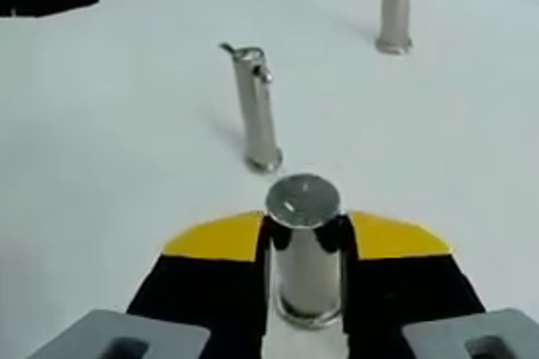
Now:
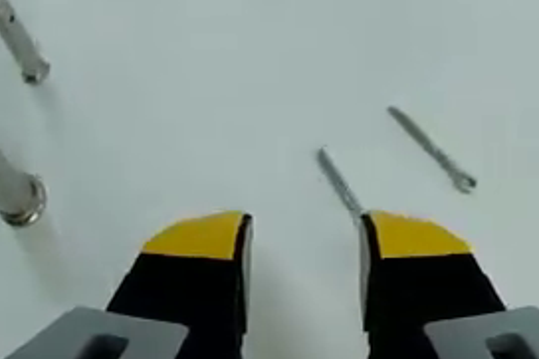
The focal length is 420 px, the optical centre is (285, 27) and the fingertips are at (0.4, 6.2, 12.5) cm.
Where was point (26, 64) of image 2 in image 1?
[260, 150]
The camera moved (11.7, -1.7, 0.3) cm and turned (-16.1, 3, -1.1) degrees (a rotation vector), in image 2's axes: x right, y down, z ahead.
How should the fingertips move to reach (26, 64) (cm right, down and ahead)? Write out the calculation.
Same point in image 1: (260, 150)
Lens distortion: too large to triangulate
Depth by eye ~ 19.3 cm
Right of the camera ~ -13.8 cm
Down from the camera ~ 2.0 cm
From the fingertips = (right, down, depth) - fingertips = (-13.8, 2.0, 19.3) - (0.4, 6.2, 12.5) = (-14.2, -4.2, 6.8) cm
Between the fingers? no
